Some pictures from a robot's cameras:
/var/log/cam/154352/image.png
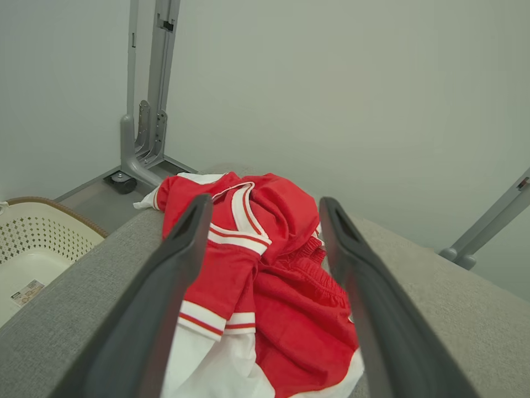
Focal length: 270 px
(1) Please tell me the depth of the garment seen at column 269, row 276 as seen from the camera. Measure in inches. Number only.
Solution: 9.7
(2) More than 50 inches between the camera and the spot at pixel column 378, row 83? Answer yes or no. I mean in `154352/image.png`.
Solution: No
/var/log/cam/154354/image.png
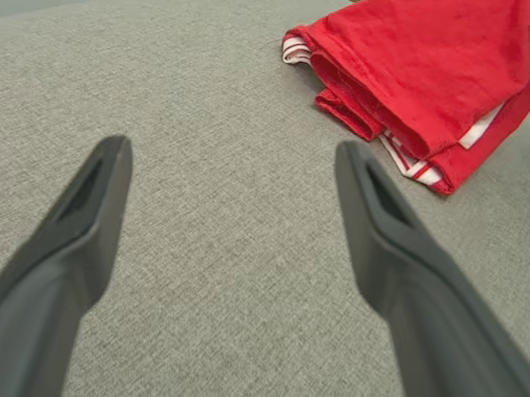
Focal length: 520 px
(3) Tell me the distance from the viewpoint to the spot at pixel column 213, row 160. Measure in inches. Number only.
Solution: 10.1
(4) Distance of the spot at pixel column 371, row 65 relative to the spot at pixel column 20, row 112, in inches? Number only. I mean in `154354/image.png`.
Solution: 8.7
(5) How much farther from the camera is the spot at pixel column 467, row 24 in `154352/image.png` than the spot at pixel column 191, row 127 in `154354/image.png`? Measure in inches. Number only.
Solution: 6.5
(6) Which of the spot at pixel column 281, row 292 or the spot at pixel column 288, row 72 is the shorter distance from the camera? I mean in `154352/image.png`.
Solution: spot at pixel column 281, row 292
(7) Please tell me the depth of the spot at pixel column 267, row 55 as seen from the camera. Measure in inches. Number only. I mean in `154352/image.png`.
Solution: 21.5
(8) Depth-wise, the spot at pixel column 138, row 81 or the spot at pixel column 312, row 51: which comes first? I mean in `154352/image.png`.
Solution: spot at pixel column 312, row 51
